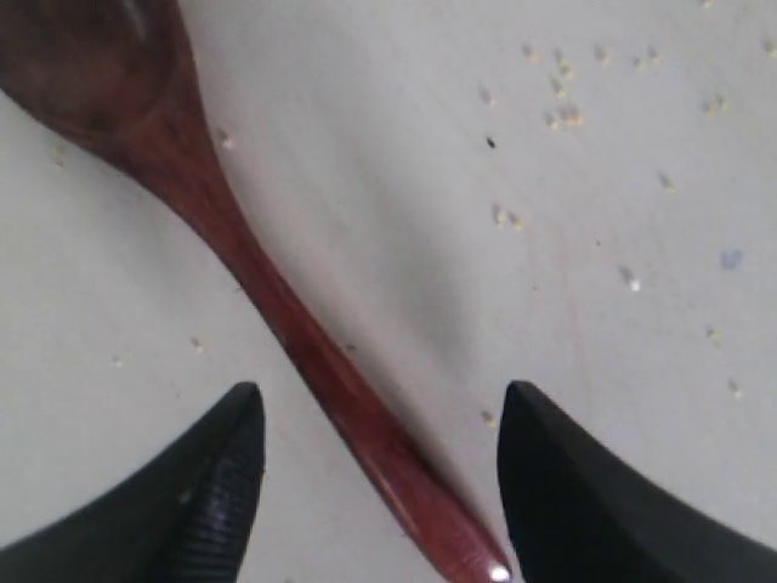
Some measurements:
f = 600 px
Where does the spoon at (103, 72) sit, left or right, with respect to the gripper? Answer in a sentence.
To line up with the spoon at (103, 72), the gripper must shift left.
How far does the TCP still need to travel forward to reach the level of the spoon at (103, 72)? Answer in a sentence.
Depth-wise, along the approach, the spoon at (103, 72) lies in front of the fingers by 2.8 centimeters.
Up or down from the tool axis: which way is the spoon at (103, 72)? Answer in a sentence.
To aim directly at the spoon at (103, 72), the end effector must shift, in its own frame, up.
